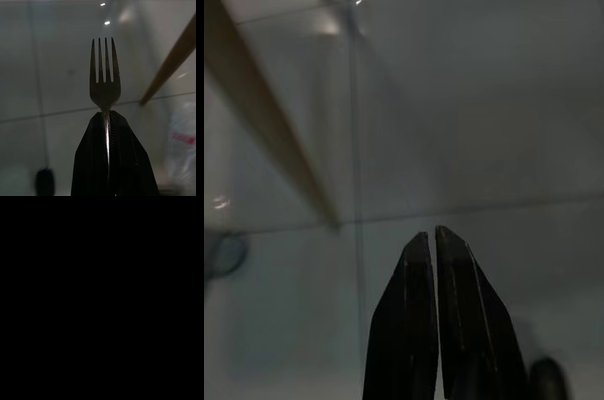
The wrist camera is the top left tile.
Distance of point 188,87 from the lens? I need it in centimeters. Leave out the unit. 85.9
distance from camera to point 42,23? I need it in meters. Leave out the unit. 0.796
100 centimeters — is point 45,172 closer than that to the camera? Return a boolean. true
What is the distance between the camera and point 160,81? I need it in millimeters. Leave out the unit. 519
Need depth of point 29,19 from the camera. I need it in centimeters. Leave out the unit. 79.2
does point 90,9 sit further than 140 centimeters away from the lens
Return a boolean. false
